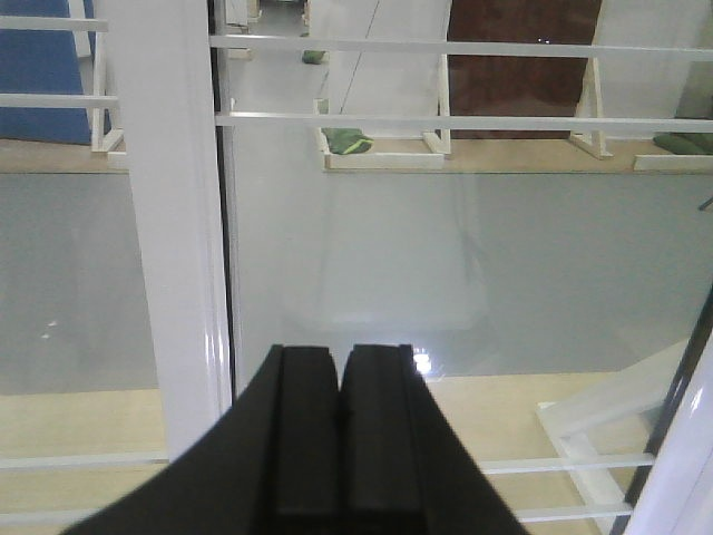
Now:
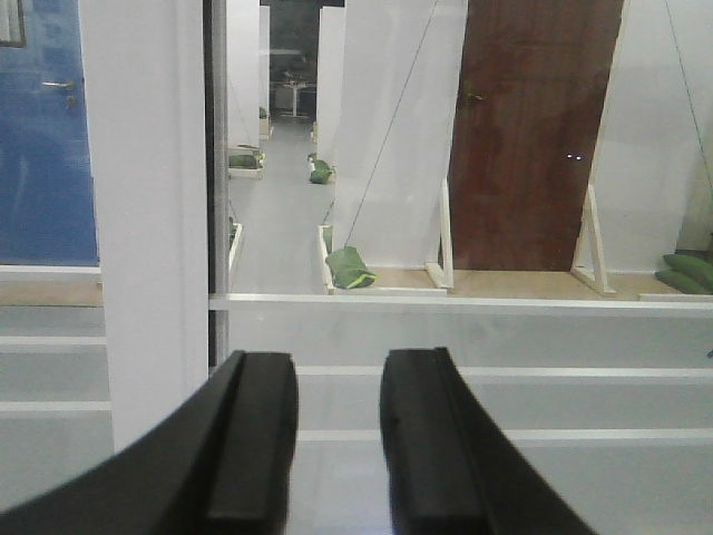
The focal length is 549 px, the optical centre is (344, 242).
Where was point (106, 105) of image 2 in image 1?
out of view
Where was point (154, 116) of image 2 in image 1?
out of view
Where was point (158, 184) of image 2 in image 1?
out of view
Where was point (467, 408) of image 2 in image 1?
on the gripper
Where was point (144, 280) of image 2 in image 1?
out of view
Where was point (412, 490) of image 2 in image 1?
on the gripper
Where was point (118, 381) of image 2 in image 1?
[119, 37]
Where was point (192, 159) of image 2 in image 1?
out of view
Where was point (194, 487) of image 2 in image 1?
on the gripper
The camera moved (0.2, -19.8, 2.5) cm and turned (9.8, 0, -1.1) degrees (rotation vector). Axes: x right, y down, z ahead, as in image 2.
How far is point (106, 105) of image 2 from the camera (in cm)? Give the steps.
Match in image 1: out of view, so can't triangulate
Depth ≈ 37.2 cm
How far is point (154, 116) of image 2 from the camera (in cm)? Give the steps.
Match in image 1: out of view, so can't triangulate
Depth ≈ 37.7 cm
